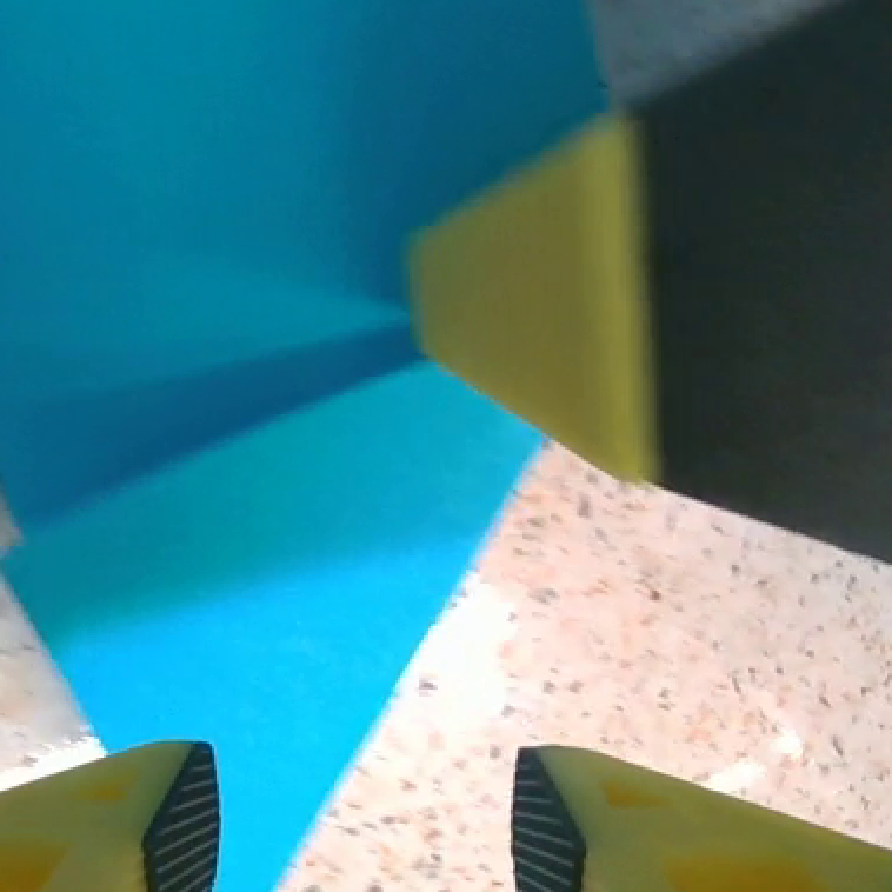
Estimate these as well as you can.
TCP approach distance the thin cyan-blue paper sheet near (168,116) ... 8 centimeters
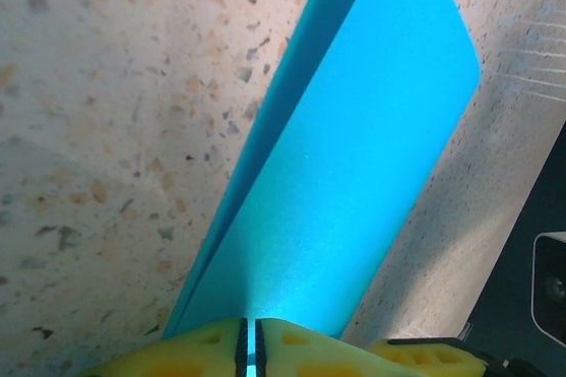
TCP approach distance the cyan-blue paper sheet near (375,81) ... 3 centimeters
